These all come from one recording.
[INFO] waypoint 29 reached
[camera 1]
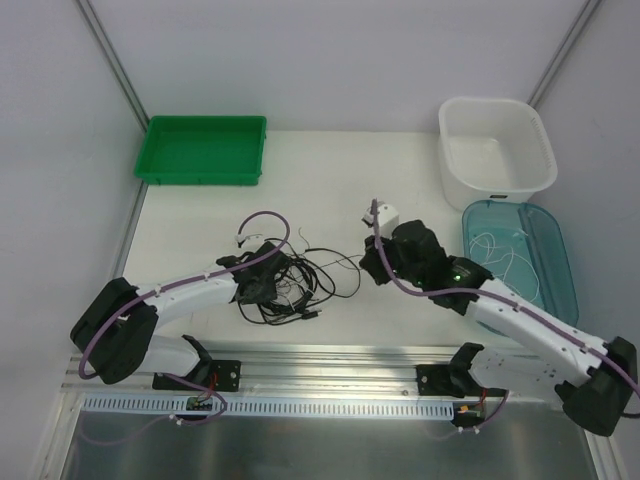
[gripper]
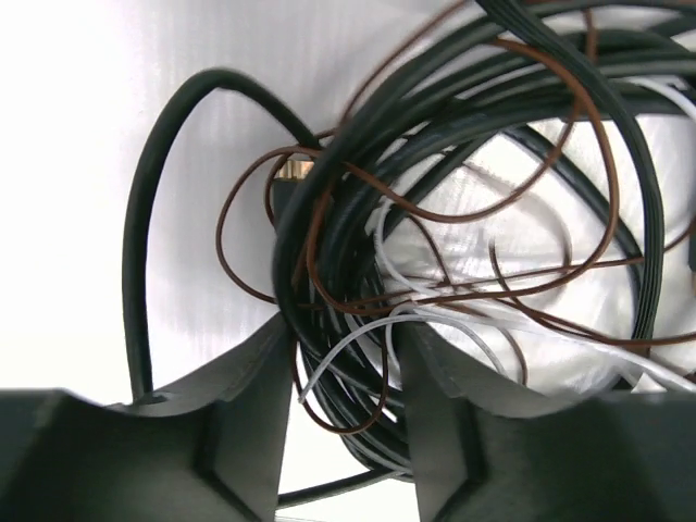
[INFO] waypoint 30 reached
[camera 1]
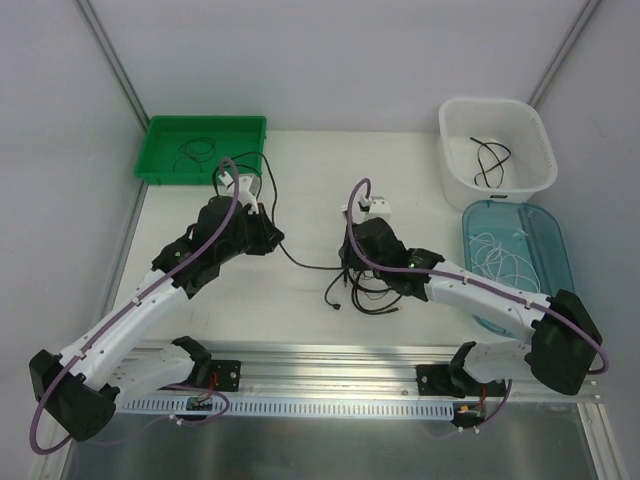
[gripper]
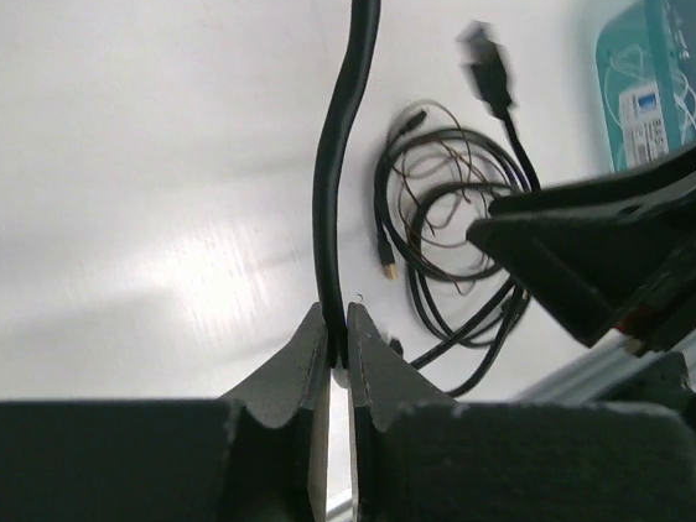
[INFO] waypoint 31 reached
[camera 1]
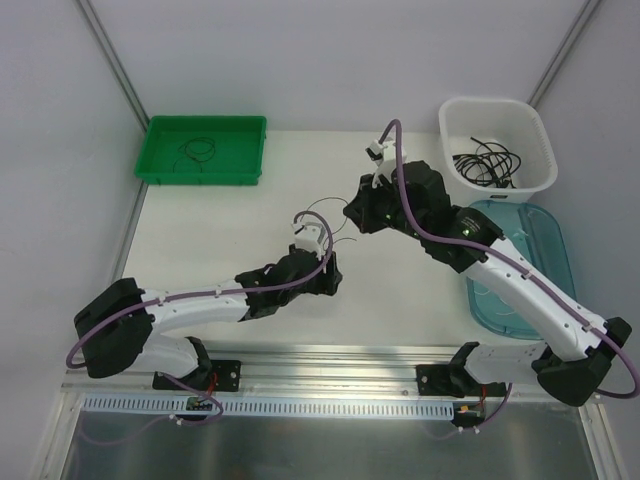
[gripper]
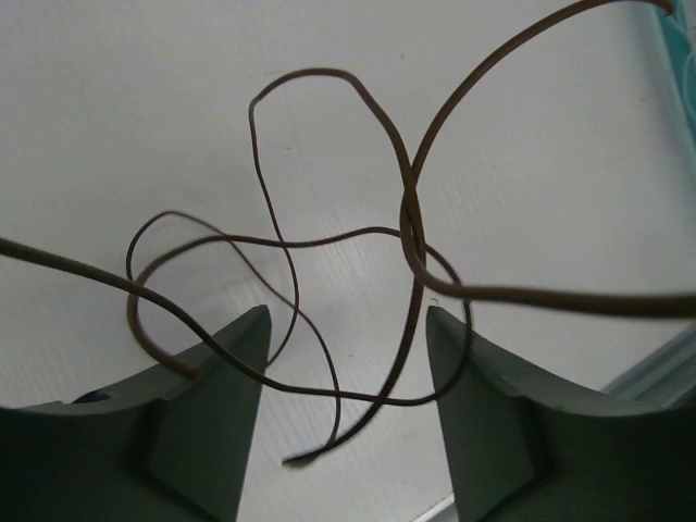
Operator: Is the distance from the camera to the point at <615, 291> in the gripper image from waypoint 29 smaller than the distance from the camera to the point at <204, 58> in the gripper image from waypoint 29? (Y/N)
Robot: N
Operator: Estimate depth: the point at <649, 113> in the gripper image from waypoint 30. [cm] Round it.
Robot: approximately 49 centimeters
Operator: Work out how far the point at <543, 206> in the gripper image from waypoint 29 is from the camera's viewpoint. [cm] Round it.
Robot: approximately 13 centimeters
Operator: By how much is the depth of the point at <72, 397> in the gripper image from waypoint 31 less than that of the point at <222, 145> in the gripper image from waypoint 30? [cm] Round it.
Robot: 15 centimeters
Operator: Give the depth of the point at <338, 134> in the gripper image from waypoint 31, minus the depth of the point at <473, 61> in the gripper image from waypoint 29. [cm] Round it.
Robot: 13 centimeters
